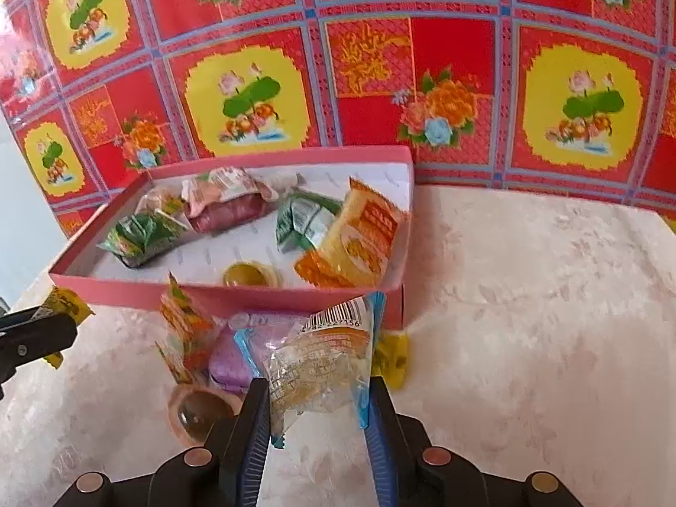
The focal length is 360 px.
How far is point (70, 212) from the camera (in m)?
0.417
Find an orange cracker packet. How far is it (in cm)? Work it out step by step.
Position in the image: (353, 256)
Edge pixels: (329, 228), (387, 265)
Size in pixels = sqrt((387 - 329)^2 + (265 - 228)^2) = 69 px
Physical size ≈ 3.9 cm
Distance = focal length * physical size / size in pixels = 360 * 3.9 / 69 = 20.3 cm
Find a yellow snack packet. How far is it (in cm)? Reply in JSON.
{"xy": [60, 301], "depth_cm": 15.7}
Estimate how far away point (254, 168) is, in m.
0.326
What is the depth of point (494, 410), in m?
0.149
